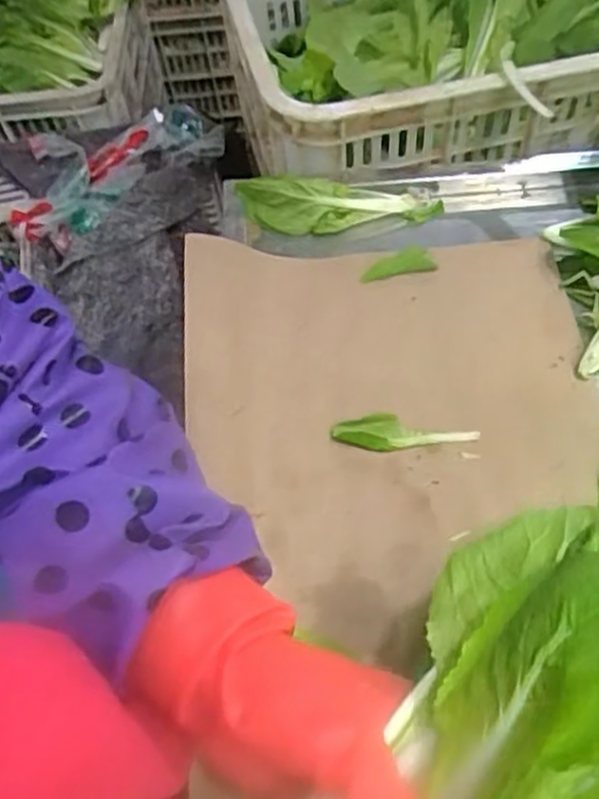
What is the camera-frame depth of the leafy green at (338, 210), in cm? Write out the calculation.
Opposite edges: (242, 206), (443, 206)
True span across the line of sight ≈ 16.3 cm
Apparent span = 443 − 242 = 201 px
Focal length ≈ 740 px
Distance from the camera = focal length × true span ÷ apparent span = 740 × 16.3 ÷ 201 = 60.0 cm
